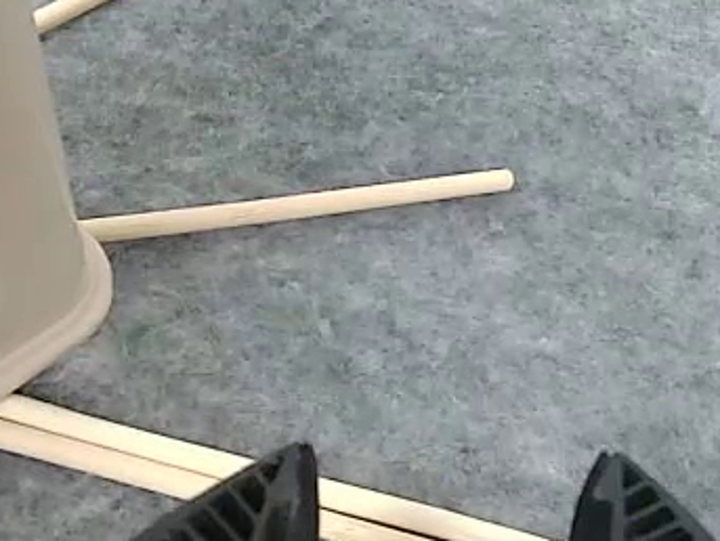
From the camera's point of view, which is nearer: the spot at x=695, y=277 or the chopsticks at pixel x=158, y=474?

It looks like the chopsticks at pixel x=158, y=474 is nearer.

Could you estimate how far the spot at x=53, y=430 is from the camera, in centimetres?

The spot at x=53, y=430 sits about 18.8 centimetres away.

So how far is the spot at x=187, y=99 from the chopsticks at pixel x=158, y=474, in centimetres?

Around 10.4 centimetres.

Q: distance between the spot at x=599, y=479 and the spot at x=689, y=246, in centimetres?

About 11.5 centimetres, straight-line.

